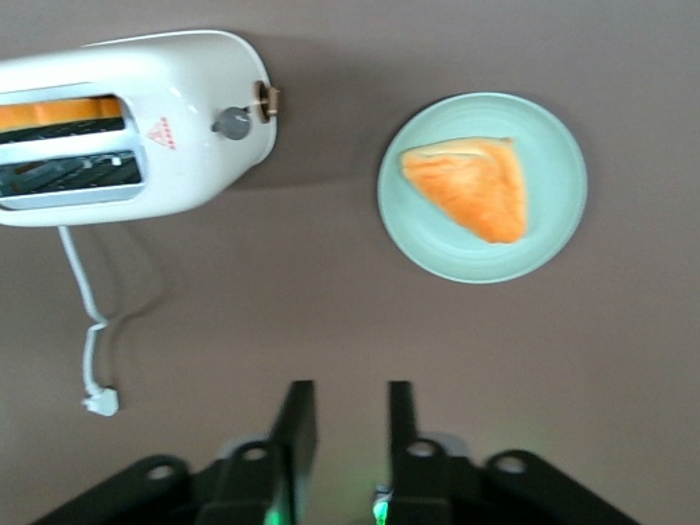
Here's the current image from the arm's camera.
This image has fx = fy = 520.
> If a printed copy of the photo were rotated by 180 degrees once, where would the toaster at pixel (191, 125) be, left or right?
right
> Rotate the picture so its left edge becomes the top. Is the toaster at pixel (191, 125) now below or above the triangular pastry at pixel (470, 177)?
above
